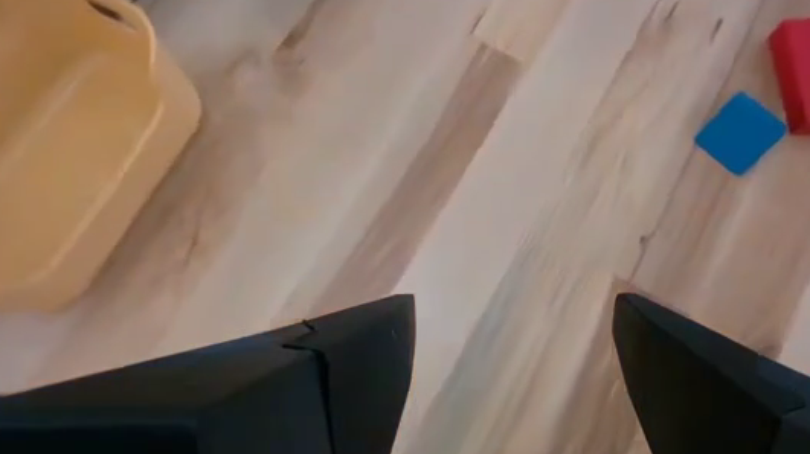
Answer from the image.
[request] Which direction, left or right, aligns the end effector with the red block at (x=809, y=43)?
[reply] right
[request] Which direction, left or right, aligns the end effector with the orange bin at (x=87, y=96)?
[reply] left
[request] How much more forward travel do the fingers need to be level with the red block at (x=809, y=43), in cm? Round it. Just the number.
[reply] 18
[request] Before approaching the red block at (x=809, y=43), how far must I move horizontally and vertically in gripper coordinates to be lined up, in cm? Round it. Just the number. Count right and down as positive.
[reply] (17, -6)
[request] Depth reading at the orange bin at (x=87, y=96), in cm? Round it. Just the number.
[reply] 27
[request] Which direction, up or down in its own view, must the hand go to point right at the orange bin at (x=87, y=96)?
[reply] up
